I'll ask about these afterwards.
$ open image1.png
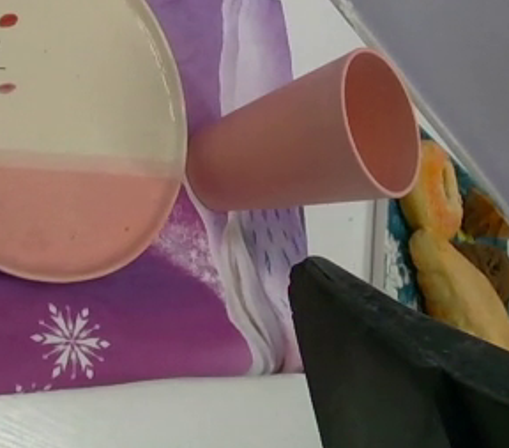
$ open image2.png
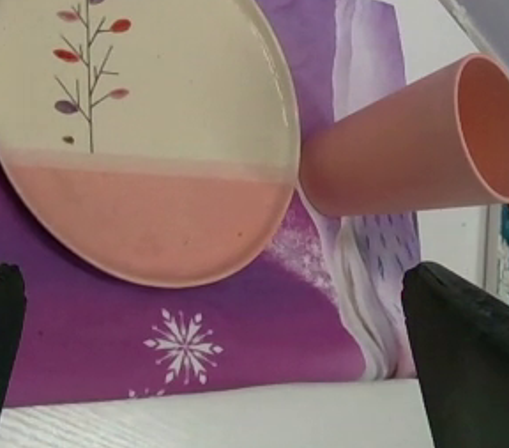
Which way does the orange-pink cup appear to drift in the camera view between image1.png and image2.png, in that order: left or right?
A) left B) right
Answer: B
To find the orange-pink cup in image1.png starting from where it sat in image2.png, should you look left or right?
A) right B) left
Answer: B
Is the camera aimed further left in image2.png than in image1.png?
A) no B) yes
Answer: B
